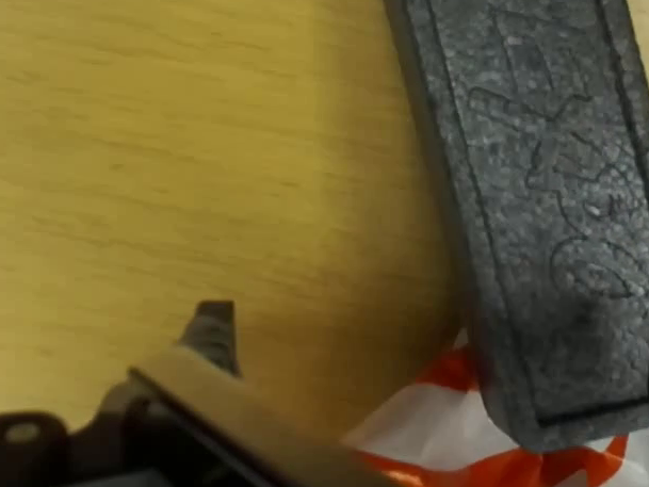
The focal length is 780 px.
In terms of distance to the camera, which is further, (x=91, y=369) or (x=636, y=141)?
(x=91, y=369)

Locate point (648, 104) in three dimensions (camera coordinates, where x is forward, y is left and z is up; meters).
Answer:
(0.171, -0.070, 0.030)

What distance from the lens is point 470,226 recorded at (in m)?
0.172

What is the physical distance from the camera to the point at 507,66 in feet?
0.565

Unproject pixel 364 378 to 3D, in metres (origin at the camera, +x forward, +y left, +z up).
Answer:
(0.244, -0.012, -0.042)

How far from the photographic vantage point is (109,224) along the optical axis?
0.740 feet

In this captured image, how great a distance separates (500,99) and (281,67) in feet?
0.221

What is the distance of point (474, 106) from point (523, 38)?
0.71 inches

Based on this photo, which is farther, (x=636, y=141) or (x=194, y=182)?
(x=194, y=182)

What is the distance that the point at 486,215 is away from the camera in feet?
0.566

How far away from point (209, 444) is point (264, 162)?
13.1cm

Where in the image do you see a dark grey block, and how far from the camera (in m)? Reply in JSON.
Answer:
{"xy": [542, 142], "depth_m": 0.172}

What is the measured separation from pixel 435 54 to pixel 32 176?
0.120m

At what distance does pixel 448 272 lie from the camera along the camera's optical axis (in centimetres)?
23.4

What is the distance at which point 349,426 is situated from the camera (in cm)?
24.8

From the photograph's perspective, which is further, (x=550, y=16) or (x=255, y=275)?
(x=255, y=275)

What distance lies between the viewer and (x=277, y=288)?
23.3cm

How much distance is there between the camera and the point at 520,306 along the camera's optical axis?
174mm
